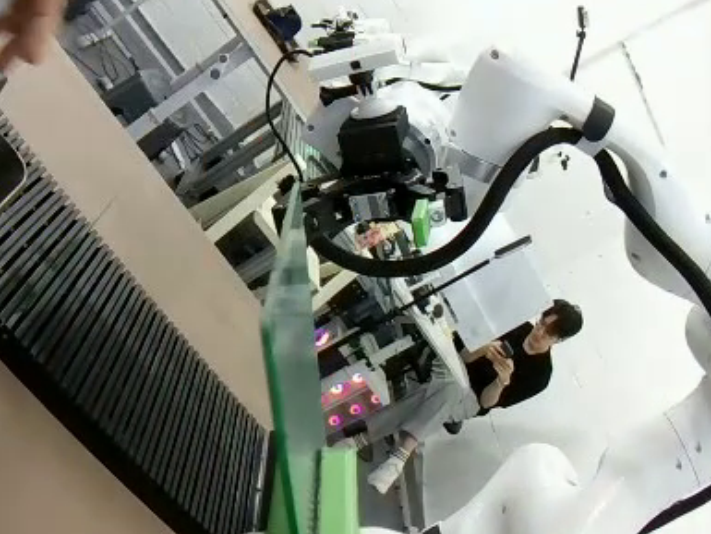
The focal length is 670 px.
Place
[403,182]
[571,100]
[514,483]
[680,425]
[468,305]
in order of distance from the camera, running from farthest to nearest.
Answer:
[468,305] → [514,483] → [680,425] → [571,100] → [403,182]

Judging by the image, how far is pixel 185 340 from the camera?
0.612 metres

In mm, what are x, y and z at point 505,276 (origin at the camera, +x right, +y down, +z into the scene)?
(540, 29, 2376)

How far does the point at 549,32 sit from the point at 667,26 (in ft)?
2.777

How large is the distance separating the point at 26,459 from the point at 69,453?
4.3 cm

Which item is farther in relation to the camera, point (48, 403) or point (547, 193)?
point (547, 193)

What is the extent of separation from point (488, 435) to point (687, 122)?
8.199ft

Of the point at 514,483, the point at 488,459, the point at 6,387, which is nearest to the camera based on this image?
the point at 6,387

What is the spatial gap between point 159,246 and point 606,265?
4166 mm

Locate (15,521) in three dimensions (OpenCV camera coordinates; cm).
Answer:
(-19.8, 14.9, 33.8)

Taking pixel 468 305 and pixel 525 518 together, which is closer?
pixel 525 518

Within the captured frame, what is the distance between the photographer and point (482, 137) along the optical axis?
2.080ft

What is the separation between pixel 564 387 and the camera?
3.958m

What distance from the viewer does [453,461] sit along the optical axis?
3991 millimetres

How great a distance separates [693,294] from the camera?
64.1cm

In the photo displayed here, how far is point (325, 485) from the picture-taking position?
0.129 metres

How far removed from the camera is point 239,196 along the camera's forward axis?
6.468 ft

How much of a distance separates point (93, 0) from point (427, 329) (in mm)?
2483

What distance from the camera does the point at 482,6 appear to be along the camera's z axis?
3730 millimetres

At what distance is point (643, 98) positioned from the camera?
13.347 feet

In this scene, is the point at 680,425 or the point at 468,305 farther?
the point at 468,305

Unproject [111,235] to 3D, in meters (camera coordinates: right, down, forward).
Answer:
(-0.232, -0.032, 0.611)

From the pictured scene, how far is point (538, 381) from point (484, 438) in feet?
2.136
